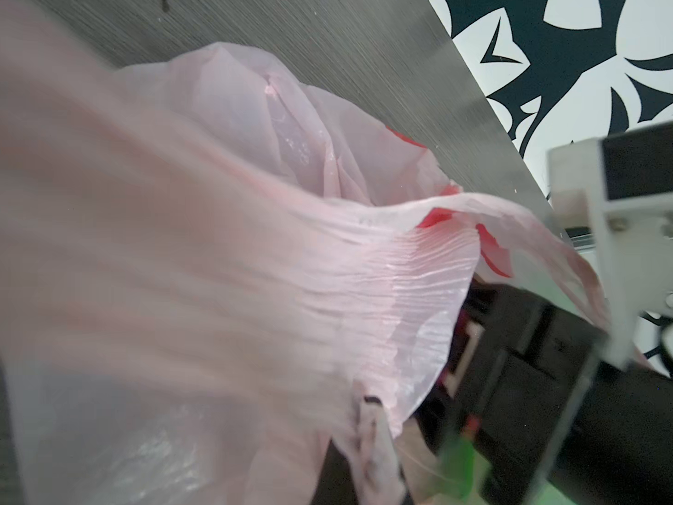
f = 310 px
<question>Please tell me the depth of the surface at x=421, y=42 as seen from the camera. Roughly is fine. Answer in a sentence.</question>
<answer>From the viewpoint of this photo, the surface at x=421, y=42 is 383 mm away.</answer>
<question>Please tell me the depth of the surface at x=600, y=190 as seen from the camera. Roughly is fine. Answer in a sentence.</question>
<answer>From the viewpoint of this photo, the surface at x=600, y=190 is 111 mm away.</answer>
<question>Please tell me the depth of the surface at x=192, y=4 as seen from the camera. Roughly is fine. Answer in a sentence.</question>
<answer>From the viewpoint of this photo, the surface at x=192, y=4 is 179 mm away.</answer>
